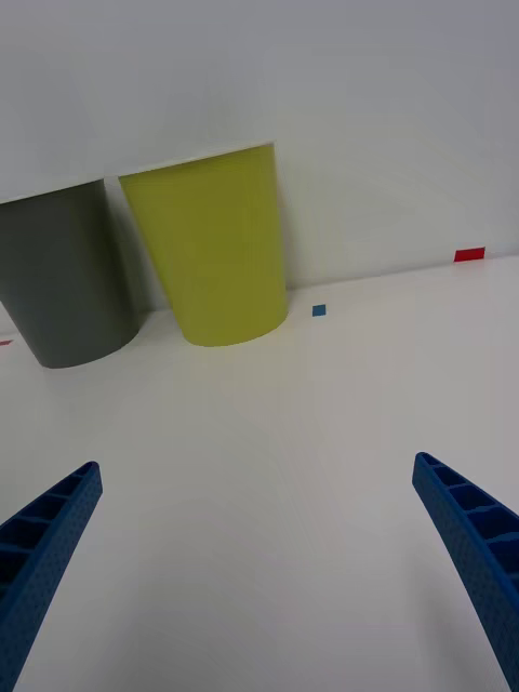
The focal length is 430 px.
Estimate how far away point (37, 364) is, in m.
0.627
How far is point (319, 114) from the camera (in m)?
0.566
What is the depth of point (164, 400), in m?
0.467
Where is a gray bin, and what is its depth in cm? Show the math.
Position in the image: (62, 273)
Opposite edges: (40, 196), (82, 362)
Size in pixels = √((82 - 40)² + (362 - 196)²) = 171 px
True size ≈ 22.4 cm
Distance = focal length × true size / size in pixels = 430 × 22.4 / 171 = 56.3 cm
